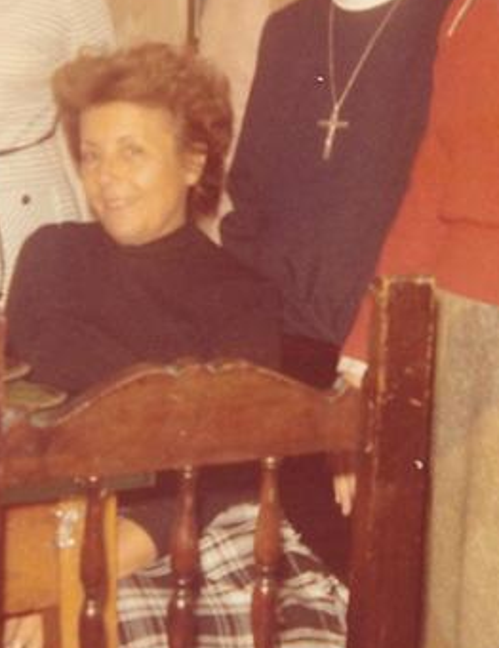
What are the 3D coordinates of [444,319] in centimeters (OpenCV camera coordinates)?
(21, -1, 165)

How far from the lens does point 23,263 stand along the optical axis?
2128 mm

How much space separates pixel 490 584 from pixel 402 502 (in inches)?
21.3

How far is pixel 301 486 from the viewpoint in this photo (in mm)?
1999

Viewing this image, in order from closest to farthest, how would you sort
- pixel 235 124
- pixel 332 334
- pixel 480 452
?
1. pixel 480 452
2. pixel 332 334
3. pixel 235 124

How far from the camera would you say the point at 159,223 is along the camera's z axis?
202cm

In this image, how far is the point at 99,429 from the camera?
1032 millimetres

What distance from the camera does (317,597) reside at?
5.69 feet

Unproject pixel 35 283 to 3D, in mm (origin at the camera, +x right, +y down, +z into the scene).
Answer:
(-288, -55, 2098)

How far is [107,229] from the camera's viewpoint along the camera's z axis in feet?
6.72

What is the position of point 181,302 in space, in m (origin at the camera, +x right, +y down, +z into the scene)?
(-0.09, -0.03, 1.99)

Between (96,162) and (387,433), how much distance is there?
1.03m

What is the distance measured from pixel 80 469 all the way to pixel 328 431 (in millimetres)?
174

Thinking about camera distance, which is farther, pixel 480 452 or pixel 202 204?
pixel 202 204

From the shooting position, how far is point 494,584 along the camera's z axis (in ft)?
5.22

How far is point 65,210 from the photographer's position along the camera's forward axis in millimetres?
2848

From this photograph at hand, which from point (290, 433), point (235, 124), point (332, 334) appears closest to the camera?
point (290, 433)

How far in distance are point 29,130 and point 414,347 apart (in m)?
1.83

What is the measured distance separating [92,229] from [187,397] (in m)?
1.06

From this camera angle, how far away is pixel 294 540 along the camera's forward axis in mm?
1877

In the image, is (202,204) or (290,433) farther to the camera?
(202,204)

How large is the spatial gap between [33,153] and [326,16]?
0.94 m

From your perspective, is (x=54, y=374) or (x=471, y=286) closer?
(x=471, y=286)
